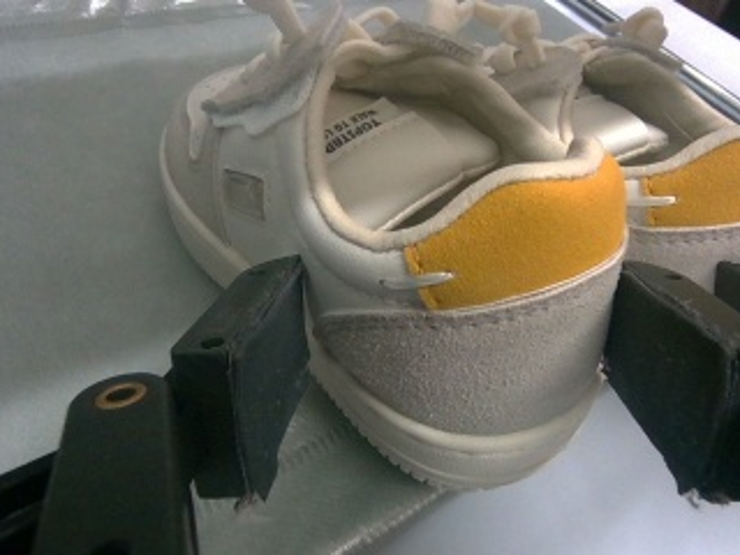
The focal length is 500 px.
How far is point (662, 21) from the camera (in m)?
0.128
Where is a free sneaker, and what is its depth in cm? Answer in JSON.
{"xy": [354, 156], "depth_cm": 9.4}
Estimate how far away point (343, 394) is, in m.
0.098
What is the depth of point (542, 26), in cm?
30.3
